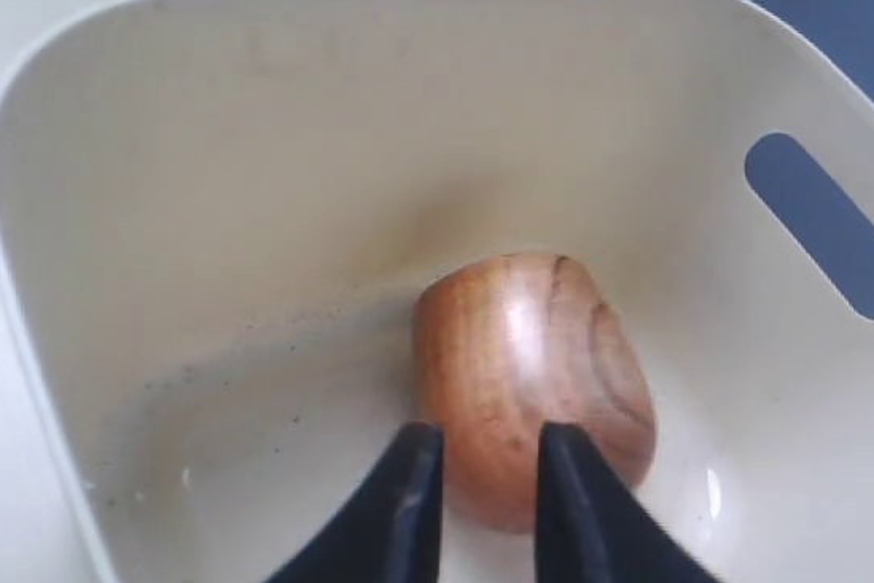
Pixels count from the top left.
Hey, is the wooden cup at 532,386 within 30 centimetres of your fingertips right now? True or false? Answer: true
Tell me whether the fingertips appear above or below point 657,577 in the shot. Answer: above
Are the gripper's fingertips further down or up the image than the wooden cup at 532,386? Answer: down
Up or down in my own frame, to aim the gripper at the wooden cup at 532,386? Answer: down
